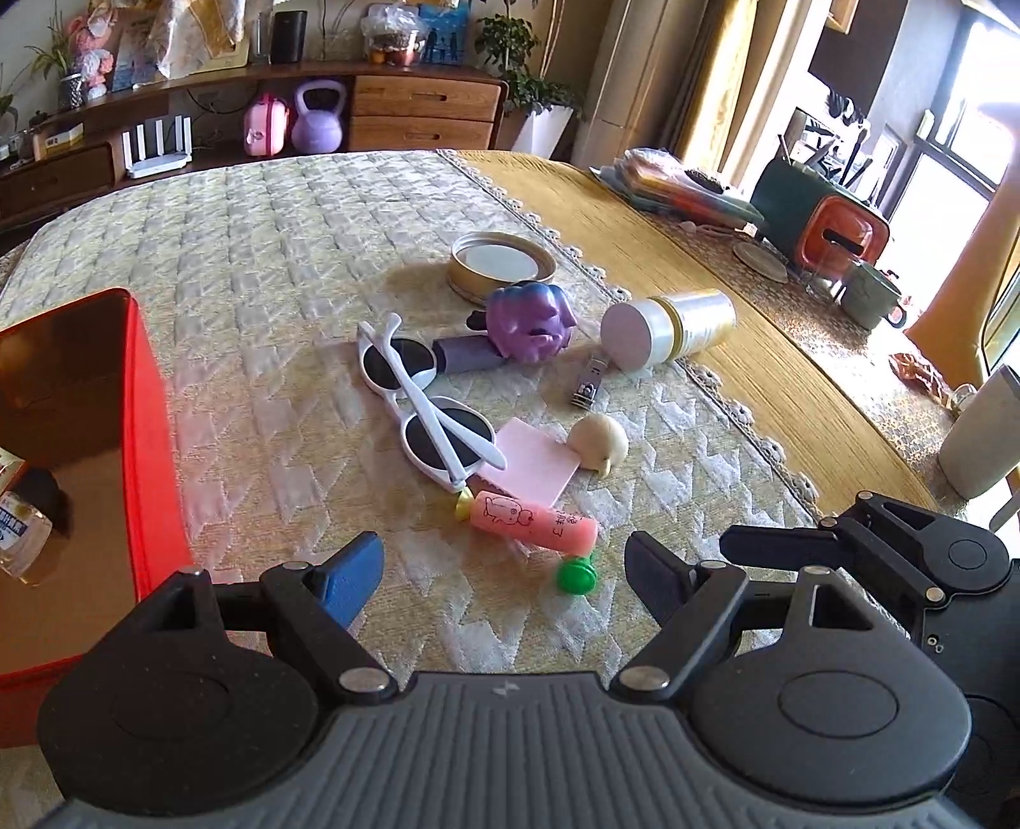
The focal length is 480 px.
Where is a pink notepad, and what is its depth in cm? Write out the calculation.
Pixel: (543, 464)
Edges: (500, 450), (565, 485)
Apparent size = sqrt((565 - 500)^2 + (485 - 450)^2) = 74 px
True size: about 3.4 cm
Depth = focal length * true size / apparent size = 480 * 3.4 / 74 = 22.1 cm
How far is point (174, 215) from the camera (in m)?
0.34
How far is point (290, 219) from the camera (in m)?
0.36
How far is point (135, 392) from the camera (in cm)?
14.1
